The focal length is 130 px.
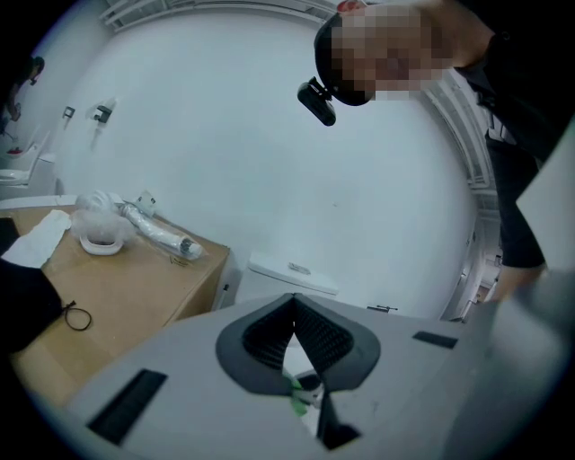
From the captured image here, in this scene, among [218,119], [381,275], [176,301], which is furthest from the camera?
[381,275]

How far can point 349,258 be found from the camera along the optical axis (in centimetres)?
71.1

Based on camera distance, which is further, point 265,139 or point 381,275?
point 381,275

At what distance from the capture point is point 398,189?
2.399 feet

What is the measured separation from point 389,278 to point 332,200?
0.711 metres

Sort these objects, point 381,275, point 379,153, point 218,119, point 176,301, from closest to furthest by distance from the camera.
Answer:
point 176,301
point 218,119
point 379,153
point 381,275

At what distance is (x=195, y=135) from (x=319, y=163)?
2.034 feet

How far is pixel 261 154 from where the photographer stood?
56.4 centimetres

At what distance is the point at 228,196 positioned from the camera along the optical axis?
56.0 centimetres

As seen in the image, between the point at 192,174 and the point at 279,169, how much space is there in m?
0.403

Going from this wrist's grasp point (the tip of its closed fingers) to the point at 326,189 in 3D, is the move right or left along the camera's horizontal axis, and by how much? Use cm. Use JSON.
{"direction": "right", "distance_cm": 17.6}

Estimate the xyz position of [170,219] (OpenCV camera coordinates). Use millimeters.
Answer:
(-560, -44, 518)

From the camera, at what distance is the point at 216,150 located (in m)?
0.524

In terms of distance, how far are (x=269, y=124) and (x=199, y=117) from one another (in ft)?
1.174

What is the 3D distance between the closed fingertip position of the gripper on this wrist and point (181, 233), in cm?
48.9

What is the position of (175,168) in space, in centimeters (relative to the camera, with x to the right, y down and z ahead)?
(-53.1, -28.4, 49.4)

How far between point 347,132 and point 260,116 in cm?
46.7

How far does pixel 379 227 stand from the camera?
2.390 ft

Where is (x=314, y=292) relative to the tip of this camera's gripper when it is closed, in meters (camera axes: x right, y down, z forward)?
(0.085, 0.176, 0.347)

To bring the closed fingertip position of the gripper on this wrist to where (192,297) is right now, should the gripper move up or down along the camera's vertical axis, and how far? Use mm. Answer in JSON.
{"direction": "down", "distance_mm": 102}

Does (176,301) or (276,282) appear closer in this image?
(176,301)

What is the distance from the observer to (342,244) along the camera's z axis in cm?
69.1

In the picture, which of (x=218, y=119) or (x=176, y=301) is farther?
(x=218, y=119)

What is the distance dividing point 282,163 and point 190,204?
0.460 meters

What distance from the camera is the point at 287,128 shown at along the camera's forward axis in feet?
1.865

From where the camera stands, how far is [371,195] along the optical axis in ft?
2.272

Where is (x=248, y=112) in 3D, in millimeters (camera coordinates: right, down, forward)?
(-197, -566, 524)
